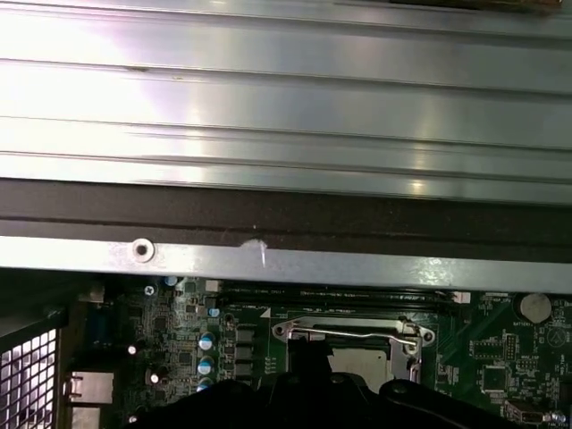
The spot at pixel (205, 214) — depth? about 7.2 cm
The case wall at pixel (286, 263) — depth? about 7.3 cm
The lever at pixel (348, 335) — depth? about 21.9 cm
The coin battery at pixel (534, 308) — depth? about 22.0 cm
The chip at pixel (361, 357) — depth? about 21.4 cm
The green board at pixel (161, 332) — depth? about 21.9 cm
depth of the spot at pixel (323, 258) about 7.3 cm
